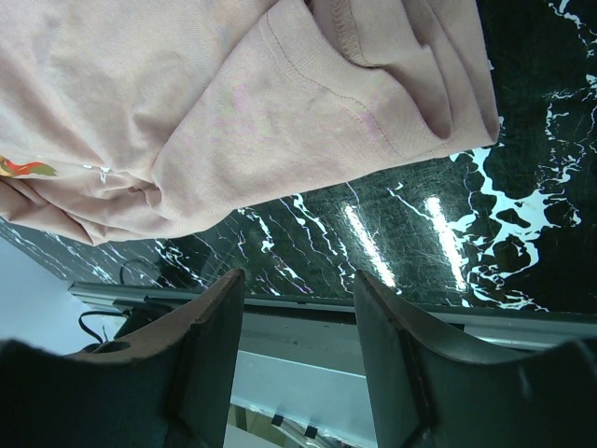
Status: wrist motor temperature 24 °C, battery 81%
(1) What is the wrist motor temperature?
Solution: 24 °C
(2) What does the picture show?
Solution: A pale pink garment lies on a glossy black surface with white marble-like veins, with two dark gripper fingers in the foreground.
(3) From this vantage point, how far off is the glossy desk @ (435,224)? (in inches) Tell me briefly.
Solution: About 8.7 inches.
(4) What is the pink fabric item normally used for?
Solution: Wearing as clothing
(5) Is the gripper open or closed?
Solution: It's open
